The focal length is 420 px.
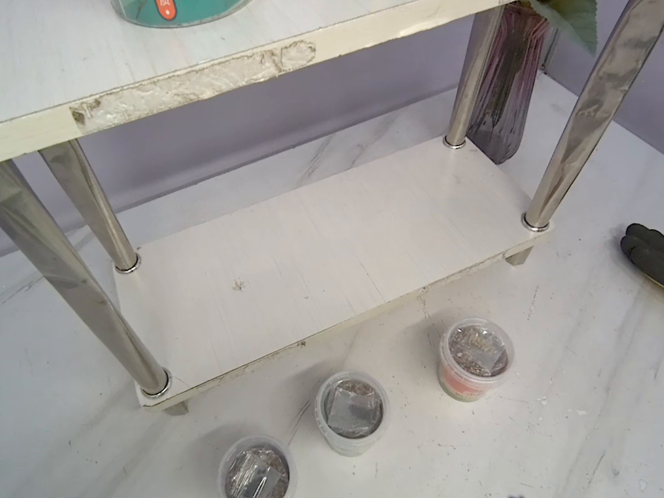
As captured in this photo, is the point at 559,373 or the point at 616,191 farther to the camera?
the point at 616,191

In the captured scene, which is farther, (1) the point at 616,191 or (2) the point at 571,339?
(1) the point at 616,191

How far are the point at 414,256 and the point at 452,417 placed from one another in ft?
0.556

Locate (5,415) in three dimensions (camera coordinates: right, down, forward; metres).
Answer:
(-0.369, 0.176, 0.433)

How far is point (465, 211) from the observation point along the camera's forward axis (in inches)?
21.13

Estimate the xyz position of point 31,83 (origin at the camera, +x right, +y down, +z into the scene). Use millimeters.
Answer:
(-137, -70, 187)

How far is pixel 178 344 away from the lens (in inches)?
16.46

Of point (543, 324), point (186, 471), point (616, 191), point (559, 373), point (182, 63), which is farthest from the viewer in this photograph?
point (616, 191)

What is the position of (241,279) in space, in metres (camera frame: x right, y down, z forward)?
(-0.105, 0.034, 0.471)

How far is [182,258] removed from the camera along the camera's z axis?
0.489 m

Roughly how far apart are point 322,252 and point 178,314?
177 millimetres

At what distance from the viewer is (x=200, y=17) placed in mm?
216

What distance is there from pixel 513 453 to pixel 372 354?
0.169m

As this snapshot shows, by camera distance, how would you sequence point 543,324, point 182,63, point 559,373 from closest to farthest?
point 182,63
point 559,373
point 543,324

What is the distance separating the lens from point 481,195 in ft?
1.821

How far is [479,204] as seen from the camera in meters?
0.545

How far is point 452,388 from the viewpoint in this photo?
1.439 feet

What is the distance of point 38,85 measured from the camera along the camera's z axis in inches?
7.30

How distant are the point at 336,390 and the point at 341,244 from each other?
171 mm

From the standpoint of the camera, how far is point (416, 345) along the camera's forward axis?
0.494 m

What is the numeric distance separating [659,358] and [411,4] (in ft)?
1.553

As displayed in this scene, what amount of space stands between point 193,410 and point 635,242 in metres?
0.569

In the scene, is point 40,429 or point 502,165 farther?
point 502,165
